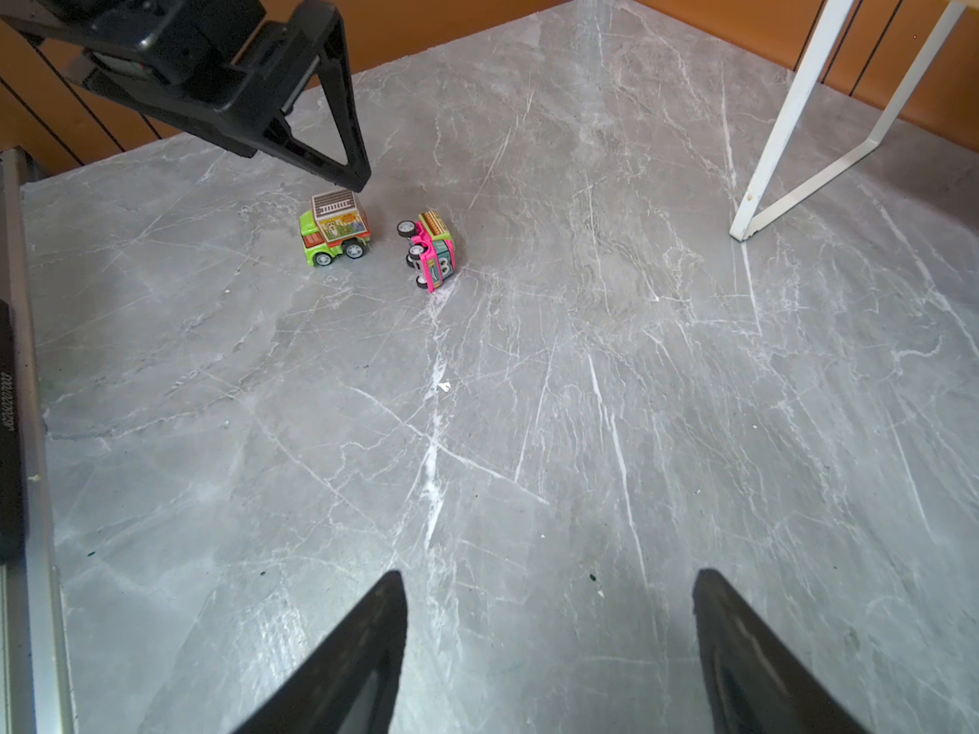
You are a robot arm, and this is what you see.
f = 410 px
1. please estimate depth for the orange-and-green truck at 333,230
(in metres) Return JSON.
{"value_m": 0.291}
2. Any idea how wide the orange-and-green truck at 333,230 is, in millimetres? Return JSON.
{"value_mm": 45}
